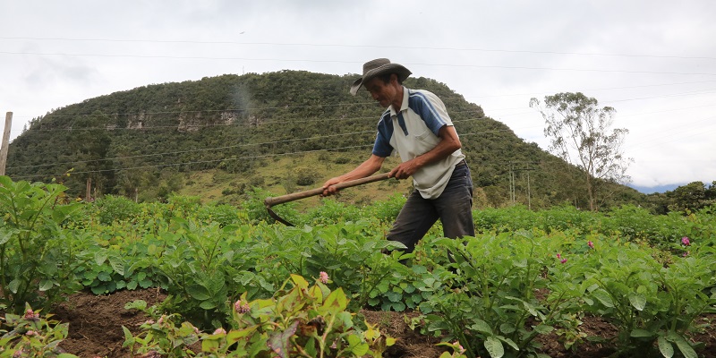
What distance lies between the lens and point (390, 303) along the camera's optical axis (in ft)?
11.6

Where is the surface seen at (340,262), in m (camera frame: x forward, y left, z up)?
(2.40, 0.08, -0.41)

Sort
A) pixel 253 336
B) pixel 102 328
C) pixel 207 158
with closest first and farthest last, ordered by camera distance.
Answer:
pixel 253 336 < pixel 102 328 < pixel 207 158

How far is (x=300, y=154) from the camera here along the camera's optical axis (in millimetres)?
69688

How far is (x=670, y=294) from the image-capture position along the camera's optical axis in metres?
2.32

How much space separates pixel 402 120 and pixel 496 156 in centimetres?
6289

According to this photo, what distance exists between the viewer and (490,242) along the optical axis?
7.75ft

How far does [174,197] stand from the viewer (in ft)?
32.1

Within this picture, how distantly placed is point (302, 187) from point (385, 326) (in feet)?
162

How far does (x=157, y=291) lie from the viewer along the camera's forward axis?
3.79 meters

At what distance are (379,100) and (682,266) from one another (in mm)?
2279

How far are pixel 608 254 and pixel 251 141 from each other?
251 feet

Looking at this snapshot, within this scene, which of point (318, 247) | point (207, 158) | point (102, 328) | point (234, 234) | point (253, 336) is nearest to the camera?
point (253, 336)

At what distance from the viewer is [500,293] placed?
233cm

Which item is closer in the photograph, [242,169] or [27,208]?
[27,208]

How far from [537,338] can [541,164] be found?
59.0 metres

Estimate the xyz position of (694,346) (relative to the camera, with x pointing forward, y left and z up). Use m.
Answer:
(2.40, -1.64, -0.82)

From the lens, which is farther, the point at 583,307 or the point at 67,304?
the point at 67,304

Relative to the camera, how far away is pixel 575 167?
42.5 metres

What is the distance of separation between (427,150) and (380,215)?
23.1 feet

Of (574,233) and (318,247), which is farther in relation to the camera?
(574,233)

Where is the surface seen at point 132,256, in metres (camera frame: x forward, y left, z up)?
(3.59, 1.64, -0.56)

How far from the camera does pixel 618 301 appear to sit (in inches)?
92.7
